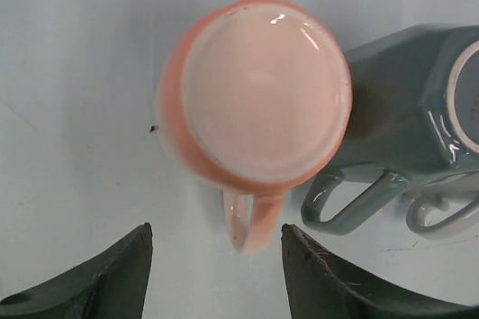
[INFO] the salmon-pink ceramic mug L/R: Right
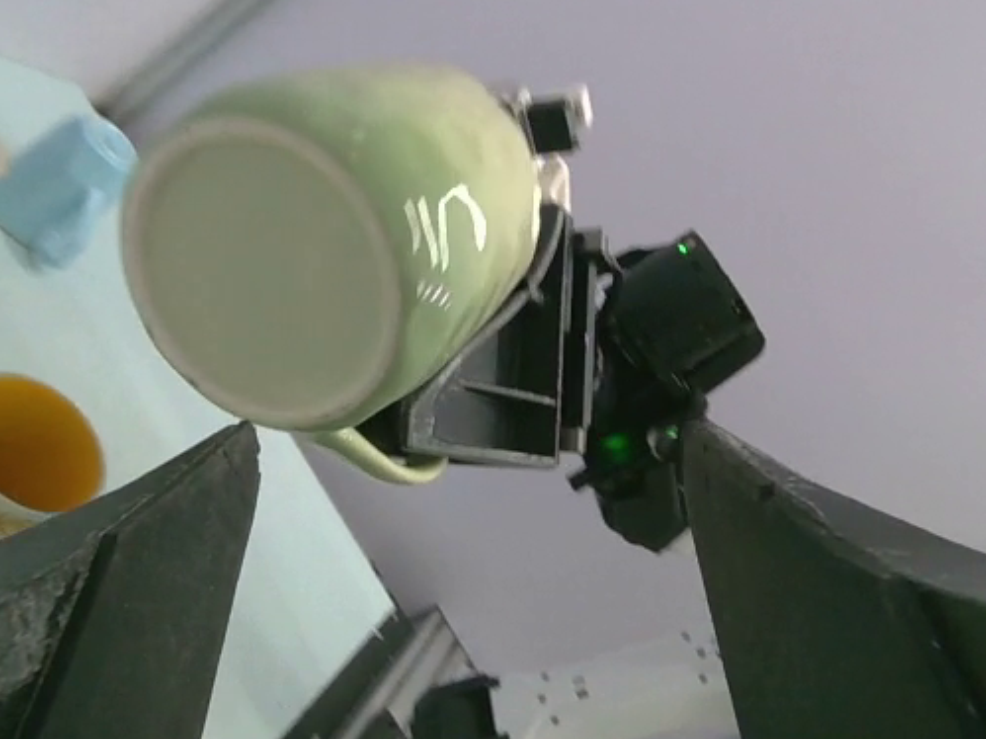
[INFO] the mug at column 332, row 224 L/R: Left
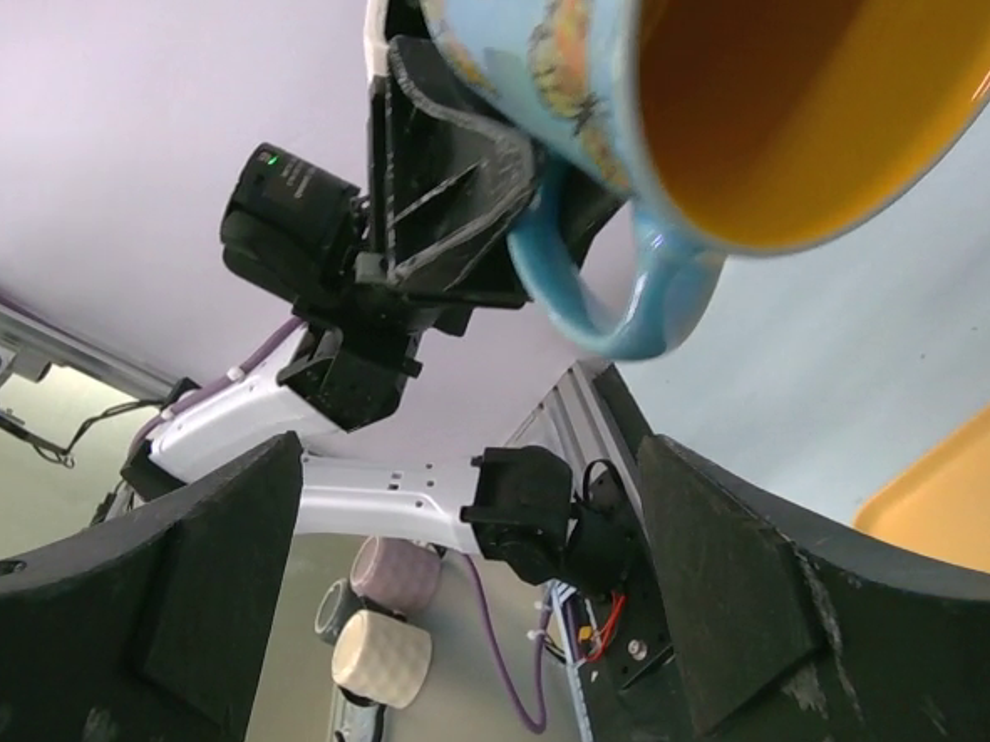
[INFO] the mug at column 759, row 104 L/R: Right
